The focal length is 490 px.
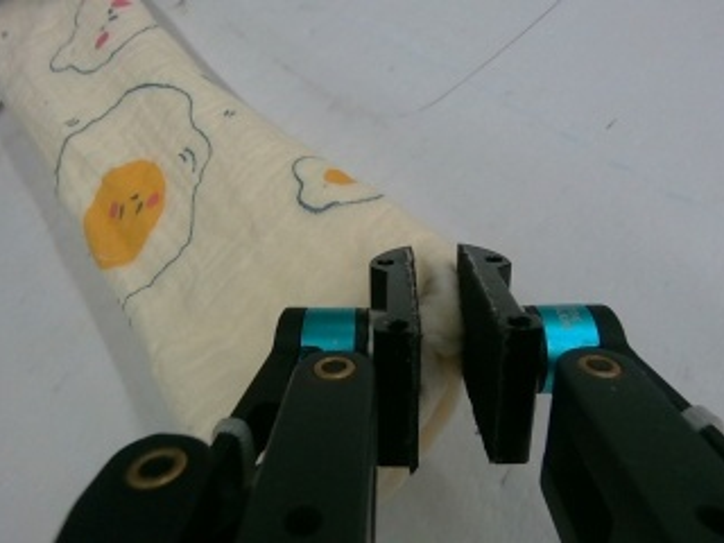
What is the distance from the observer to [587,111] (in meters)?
0.165

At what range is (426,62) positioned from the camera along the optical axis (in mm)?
196

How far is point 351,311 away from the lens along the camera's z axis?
0.279 feet

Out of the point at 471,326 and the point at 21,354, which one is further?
the point at 21,354

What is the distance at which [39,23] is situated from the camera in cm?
26.1

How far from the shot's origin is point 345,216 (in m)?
0.129

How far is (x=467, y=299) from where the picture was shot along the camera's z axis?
0.095 m

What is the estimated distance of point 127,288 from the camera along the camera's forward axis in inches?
6.51

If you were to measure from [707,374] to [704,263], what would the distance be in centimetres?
3.2

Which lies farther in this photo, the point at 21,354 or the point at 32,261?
the point at 32,261

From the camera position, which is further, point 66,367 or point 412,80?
point 412,80

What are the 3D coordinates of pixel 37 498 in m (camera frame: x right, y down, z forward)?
(-0.094, 0.066, 0.146)

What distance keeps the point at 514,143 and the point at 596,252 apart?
0.049 meters

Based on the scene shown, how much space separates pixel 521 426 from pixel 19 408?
16.2 centimetres

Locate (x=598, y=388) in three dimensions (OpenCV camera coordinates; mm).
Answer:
(31, 15, 62)

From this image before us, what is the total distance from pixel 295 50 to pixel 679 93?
0.506 feet

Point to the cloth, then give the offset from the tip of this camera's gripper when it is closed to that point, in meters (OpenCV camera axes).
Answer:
[186,252], offset (-0.069, -0.012, 0.045)

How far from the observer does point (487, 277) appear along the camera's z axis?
90 mm
